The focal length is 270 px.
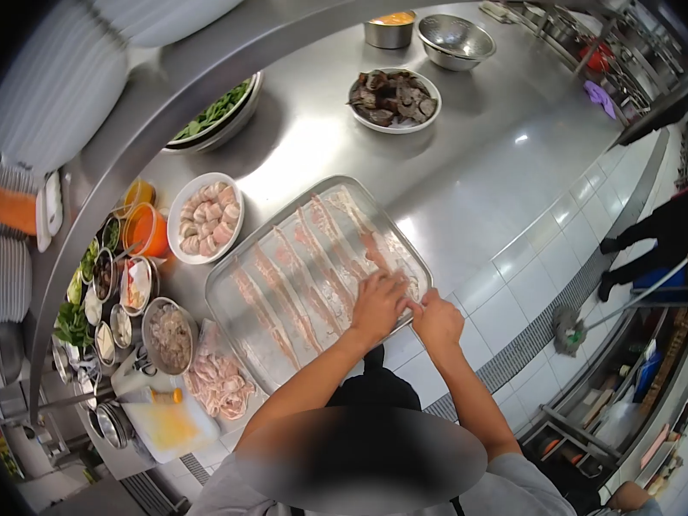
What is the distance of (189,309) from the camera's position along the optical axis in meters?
0.584

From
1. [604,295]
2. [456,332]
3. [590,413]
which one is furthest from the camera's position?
[604,295]

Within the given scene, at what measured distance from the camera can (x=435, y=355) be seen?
1.392 feet

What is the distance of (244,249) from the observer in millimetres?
583

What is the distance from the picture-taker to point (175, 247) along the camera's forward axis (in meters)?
0.564

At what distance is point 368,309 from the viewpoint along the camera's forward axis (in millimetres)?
484

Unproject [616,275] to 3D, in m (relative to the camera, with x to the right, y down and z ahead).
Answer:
(1.747, 0.074, 1.003)

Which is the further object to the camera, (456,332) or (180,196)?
(180,196)

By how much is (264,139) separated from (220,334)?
0.514 metres

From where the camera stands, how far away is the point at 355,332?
46.1 cm

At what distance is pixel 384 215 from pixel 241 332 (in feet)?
1.382

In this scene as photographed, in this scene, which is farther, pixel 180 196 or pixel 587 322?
pixel 587 322

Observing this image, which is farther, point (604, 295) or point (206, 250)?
point (604, 295)

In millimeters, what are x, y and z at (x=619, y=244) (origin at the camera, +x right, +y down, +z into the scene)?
(1968, -147, 1107)

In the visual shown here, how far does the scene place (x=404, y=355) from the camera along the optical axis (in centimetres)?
137.0

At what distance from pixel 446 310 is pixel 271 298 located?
1.210ft

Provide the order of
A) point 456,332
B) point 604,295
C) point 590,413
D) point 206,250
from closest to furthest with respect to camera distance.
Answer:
point 456,332
point 206,250
point 590,413
point 604,295

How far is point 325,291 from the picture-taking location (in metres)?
0.566

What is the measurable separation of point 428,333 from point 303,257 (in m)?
0.307

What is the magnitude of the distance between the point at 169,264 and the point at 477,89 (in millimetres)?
1032

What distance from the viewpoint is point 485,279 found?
54.00 inches

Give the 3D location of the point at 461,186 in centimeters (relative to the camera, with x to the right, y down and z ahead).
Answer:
(28.7, -18.0, 59.1)

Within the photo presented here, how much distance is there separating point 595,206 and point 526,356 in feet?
3.955
